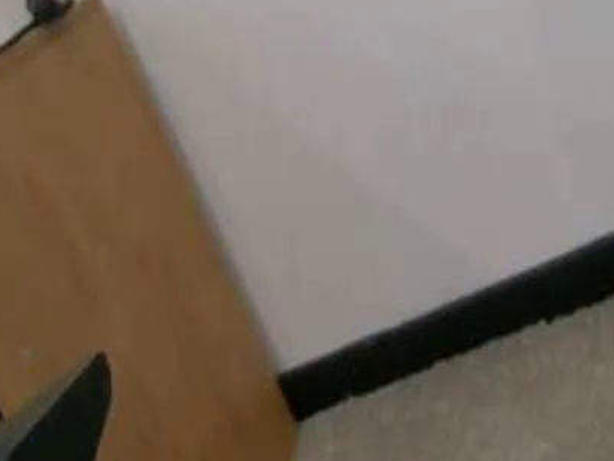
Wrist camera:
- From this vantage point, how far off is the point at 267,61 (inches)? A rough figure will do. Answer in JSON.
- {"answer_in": 30}
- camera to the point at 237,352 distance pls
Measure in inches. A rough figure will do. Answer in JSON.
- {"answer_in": 32}
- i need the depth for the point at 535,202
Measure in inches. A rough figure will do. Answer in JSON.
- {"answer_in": 28}
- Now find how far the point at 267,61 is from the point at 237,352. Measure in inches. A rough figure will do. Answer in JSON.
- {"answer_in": 9}
